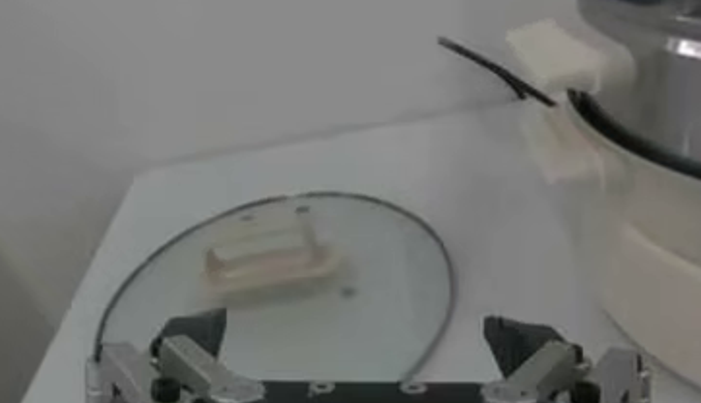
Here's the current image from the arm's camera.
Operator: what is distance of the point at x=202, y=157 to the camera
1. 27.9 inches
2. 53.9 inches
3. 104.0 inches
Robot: 1
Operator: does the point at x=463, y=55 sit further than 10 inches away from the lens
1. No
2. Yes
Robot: 2
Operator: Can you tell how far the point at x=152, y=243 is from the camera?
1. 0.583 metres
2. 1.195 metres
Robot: 1
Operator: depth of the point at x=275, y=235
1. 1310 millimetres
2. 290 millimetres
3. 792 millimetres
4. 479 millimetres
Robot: 4
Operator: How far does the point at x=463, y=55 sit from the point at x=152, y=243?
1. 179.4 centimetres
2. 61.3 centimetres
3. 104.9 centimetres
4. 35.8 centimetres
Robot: 4
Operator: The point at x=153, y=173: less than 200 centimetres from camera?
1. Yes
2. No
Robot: 1
